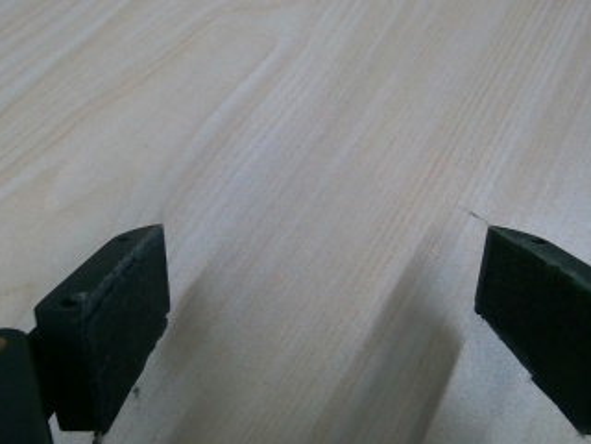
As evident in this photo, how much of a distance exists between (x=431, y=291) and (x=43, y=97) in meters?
0.141

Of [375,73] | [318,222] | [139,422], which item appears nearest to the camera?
[139,422]

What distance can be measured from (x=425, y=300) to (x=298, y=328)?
36 millimetres

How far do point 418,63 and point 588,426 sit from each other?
0.121 metres

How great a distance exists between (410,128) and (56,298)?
0.114 meters

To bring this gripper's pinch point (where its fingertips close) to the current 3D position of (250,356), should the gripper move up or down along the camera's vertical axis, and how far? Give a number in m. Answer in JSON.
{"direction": "down", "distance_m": 0.029}

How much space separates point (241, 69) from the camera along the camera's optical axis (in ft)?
0.465

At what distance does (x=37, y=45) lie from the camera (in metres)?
0.143

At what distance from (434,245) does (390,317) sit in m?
0.026

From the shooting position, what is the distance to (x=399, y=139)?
0.133 metres

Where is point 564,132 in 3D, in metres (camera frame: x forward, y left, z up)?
(0.137, -0.091, 0.030)

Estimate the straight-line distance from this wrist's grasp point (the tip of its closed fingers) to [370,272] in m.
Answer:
0.016

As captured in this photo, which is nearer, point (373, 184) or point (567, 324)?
point (567, 324)

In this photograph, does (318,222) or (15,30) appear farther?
(15,30)

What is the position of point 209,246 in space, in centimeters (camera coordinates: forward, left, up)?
(11.5, 2.5, -0.7)

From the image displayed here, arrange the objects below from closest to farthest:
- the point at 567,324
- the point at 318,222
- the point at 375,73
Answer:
the point at 567,324
the point at 318,222
the point at 375,73

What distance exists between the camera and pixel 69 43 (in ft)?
0.472

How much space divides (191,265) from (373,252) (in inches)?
2.07

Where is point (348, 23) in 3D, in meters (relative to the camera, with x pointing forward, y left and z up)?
(0.153, -0.020, 0.076)

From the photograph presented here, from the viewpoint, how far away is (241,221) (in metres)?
0.119

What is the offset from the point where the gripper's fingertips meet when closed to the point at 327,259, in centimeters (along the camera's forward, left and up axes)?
(0.3, -0.1, -0.4)

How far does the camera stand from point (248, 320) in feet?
0.354

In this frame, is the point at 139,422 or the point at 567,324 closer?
the point at 567,324

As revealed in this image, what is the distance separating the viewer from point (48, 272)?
0.111m

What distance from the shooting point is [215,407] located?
9.9 centimetres

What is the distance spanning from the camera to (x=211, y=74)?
0.140 metres

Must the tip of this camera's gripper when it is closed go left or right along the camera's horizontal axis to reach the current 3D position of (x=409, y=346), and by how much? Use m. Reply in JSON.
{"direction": "right", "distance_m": 0.022}
